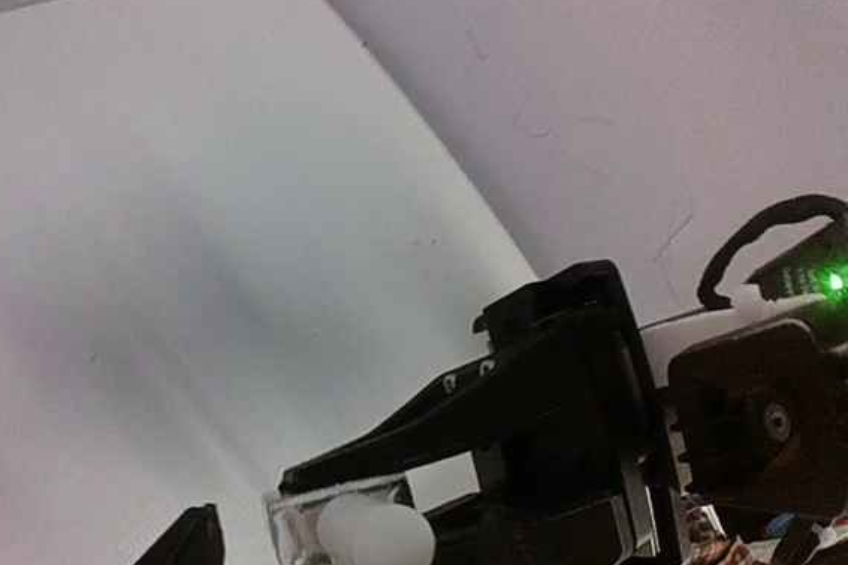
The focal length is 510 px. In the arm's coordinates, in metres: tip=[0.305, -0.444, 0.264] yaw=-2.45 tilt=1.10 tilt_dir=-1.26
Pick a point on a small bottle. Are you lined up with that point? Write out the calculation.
Small bottle: pixel (295, 535)
Spot straight below the gripper: (330, 530)
Offset right in the image ≈ -0.002 m
Offset up in the image ≈ -0.001 m
Image right, in the arm's axes = (cos(yaw), sin(yaw)) = (cos(-2.45), sin(-2.45)) = (-0.770, -0.638)
Image up, in the arm's axes = (-sin(yaw), cos(yaw)) = (0.638, -0.770)
Move = offset right × image right + offset up × image up = -0.002 × (-0.770, -0.638) + (-0.001) × (0.638, -0.770) = (0.001, 0.002) m
New position = tip + move = (0.305, -0.444) + (0.001, 0.002) = (0.306, -0.442) m
Length of the move = √(0.001² + 0.002²) = 0.002 m
Lined up (within 0.02 m)? 0.002 < 0.02, so yes
